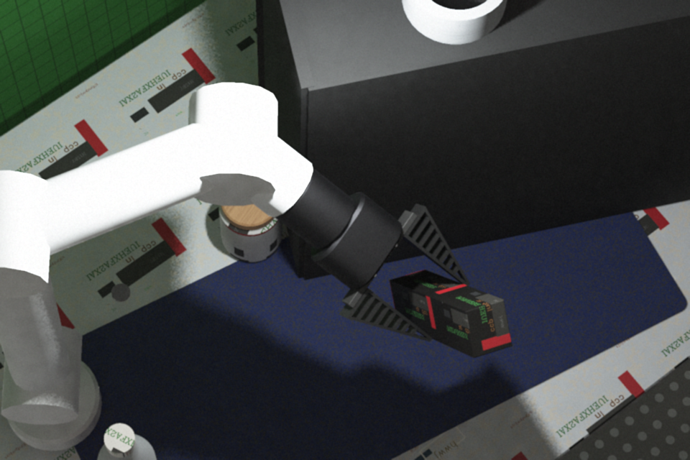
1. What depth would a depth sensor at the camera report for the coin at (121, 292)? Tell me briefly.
Looks like 223 centimeters.
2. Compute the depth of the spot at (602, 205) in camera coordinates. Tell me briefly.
Close to 224 centimeters.
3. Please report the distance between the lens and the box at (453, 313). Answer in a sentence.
The depth is 182 centimeters.
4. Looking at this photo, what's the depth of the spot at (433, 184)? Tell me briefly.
Close to 206 centimeters.
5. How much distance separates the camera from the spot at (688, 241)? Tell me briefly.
Approximately 228 centimeters.
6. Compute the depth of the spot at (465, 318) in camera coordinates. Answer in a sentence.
The depth is 179 centimeters.
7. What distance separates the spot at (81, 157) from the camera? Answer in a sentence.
It's about 229 centimeters away.
